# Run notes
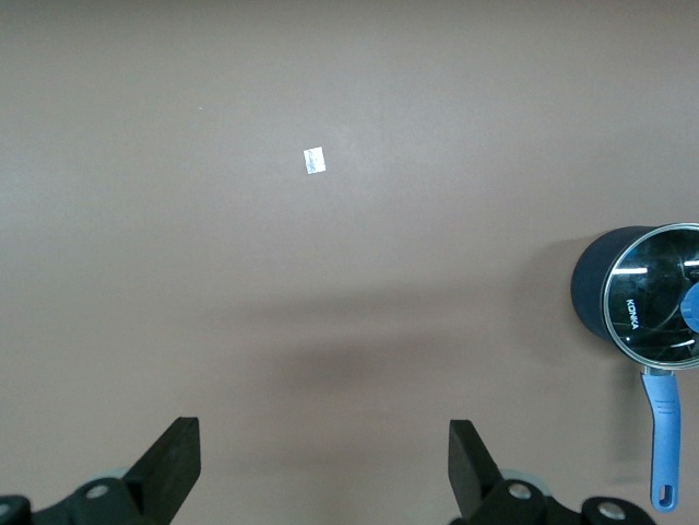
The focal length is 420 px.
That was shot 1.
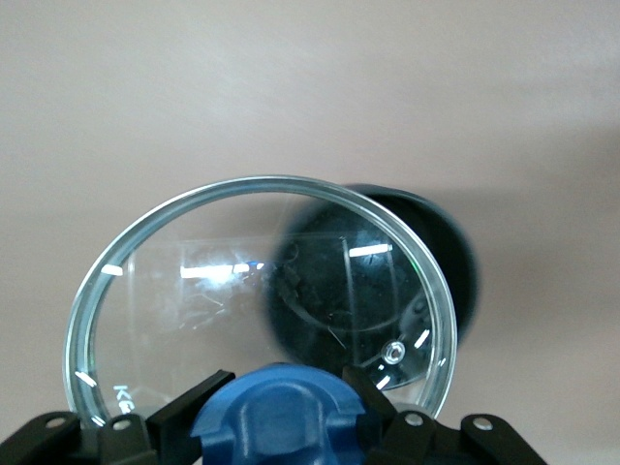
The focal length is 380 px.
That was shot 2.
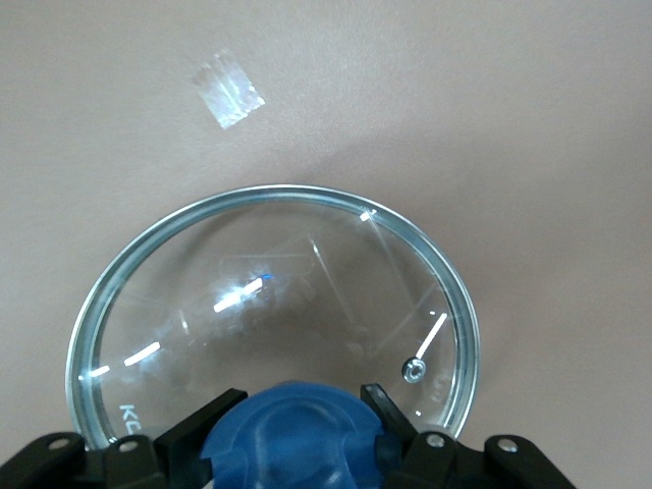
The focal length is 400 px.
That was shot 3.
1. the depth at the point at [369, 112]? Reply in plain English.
In camera coordinates, the point at [369, 112] has a depth of 19.7 centimeters.
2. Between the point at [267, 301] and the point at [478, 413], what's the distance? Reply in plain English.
The 3D distance between the point at [267, 301] and the point at [478, 413] comes to 14.9 centimeters.
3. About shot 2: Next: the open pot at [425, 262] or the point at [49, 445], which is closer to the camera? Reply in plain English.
For the open pot at [425, 262] versus the point at [49, 445], closer to the camera is the point at [49, 445].
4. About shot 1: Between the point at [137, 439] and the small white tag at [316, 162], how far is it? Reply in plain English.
A string stretched from the small white tag at [316, 162] to the point at [137, 439] would measure 46.3 centimeters.
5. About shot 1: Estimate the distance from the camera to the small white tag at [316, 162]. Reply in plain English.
The picture puts the small white tag at [316, 162] at a depth of 54.5 centimeters.
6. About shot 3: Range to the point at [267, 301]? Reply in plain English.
Relative to the camera, the point at [267, 301] sits at a depth of 19.1 centimeters.
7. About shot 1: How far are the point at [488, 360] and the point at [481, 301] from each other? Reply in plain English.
Going straight from the point at [488, 360] to the point at [481, 301] covers 8.3 centimeters.
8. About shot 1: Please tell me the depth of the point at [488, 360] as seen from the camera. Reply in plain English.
The range from the camera to the point at [488, 360] is 57.5 centimeters.
